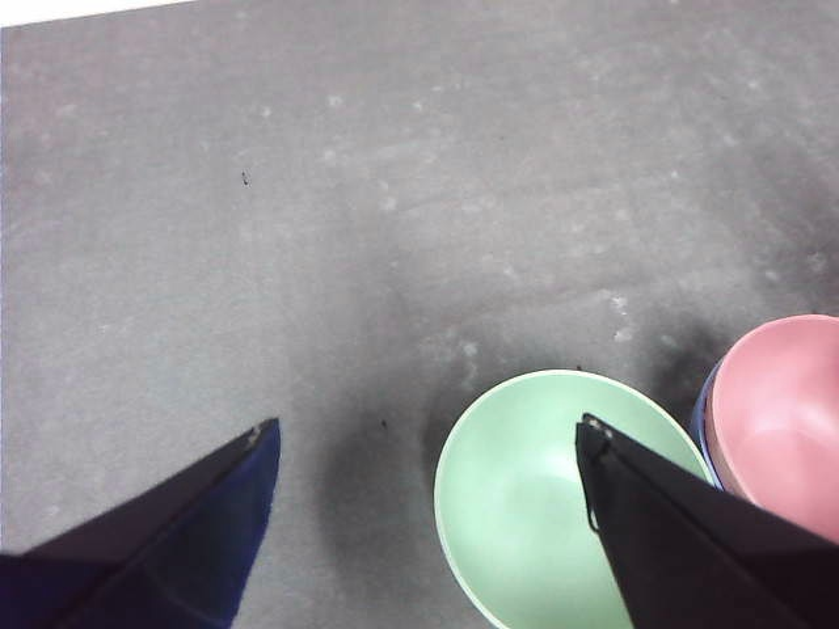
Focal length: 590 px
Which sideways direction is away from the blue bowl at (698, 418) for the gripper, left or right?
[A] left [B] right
A
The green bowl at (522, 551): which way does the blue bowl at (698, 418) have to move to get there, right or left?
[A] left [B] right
A
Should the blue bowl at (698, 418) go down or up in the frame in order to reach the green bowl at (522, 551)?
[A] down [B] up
A
